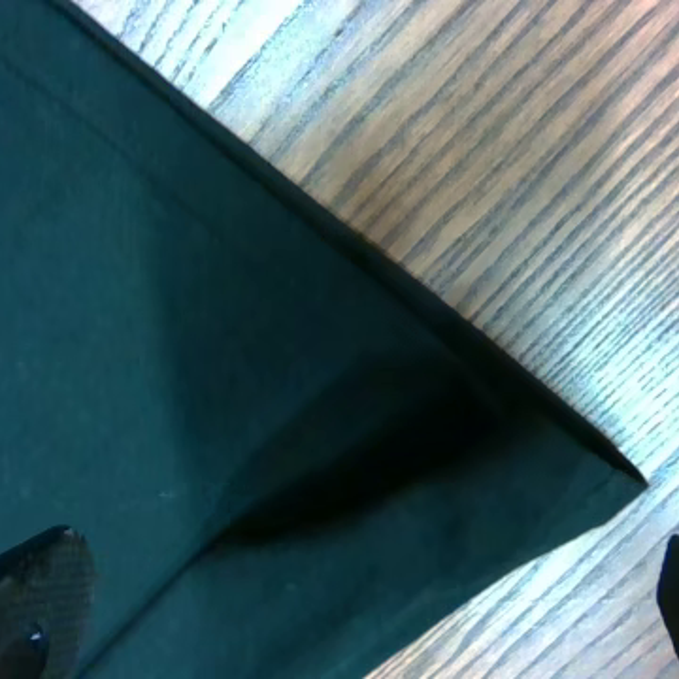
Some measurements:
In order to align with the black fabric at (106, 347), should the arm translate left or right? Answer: Left
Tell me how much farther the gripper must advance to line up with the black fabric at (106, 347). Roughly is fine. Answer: Approximately 8 cm
